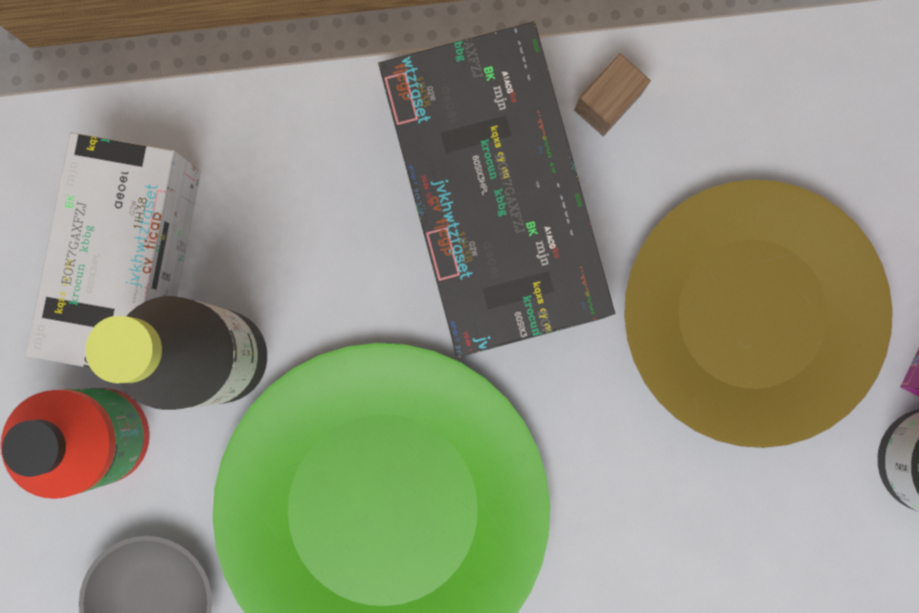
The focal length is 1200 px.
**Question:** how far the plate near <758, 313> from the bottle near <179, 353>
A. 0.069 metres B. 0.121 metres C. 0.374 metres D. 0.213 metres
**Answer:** C. 0.374 metres

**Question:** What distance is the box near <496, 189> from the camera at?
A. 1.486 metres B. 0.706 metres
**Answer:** B. 0.706 metres

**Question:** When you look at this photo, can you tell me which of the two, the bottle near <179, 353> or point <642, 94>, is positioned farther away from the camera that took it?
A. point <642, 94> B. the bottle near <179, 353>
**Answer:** A. point <642, 94>

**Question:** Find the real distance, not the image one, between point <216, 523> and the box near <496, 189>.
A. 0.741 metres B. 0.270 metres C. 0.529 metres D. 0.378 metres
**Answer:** B. 0.270 metres

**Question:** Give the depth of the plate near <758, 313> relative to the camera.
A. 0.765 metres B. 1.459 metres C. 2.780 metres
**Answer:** A. 0.765 metres

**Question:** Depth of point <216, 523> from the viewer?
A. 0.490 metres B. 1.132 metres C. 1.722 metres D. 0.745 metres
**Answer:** D. 0.745 metres

